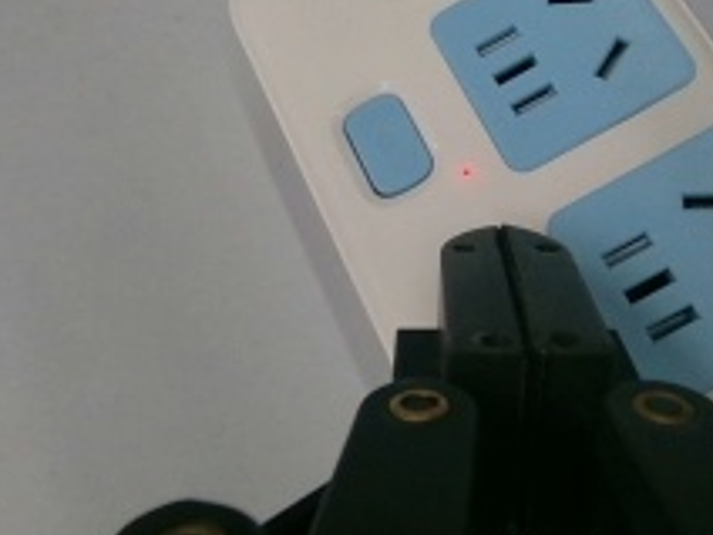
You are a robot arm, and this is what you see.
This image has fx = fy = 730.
(1) From where this photo was taken, how far away is point [610, 321]?
Solution: 10.7 cm
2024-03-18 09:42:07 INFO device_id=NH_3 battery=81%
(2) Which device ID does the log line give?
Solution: NH_3
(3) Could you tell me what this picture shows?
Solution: A closed black gripper reaches over a white power strip with blue socket panels and a blue button, lying on a plain grey surface.
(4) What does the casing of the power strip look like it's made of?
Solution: It looks like plastic.
(5) depth from camera for the small red light at [465, 173]
Solution: 11.9 cm
(6) Out of point [637, 180] and point [132, 304], which is closer in?
Solution: point [637, 180]
